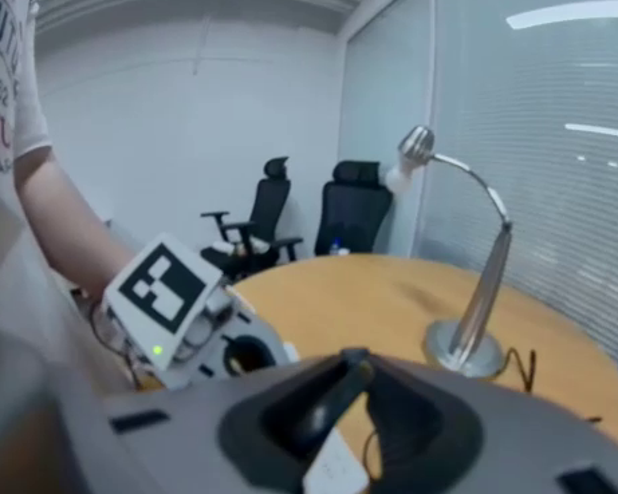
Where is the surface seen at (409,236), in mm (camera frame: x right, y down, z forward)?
(556, -65, 1027)

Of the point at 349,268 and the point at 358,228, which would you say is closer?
the point at 349,268

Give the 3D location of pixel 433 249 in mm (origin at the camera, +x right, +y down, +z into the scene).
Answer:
(605, 8, 859)

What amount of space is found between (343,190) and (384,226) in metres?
0.37

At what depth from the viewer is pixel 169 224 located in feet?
6.05

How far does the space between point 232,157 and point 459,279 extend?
1.99 m

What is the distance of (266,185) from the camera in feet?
5.62

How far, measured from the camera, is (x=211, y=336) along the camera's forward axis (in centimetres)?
17.3

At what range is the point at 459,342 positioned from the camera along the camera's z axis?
0.25 metres

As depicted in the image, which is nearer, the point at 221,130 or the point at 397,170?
the point at 397,170

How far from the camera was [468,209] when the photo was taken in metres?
0.65

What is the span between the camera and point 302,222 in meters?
2.14

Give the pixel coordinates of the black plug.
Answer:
(318,410)

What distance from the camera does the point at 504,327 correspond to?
31.7 cm

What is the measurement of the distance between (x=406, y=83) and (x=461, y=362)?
134.1 centimetres

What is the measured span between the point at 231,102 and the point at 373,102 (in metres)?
1.27

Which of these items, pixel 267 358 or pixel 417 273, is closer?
pixel 267 358

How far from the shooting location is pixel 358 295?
49.4 cm
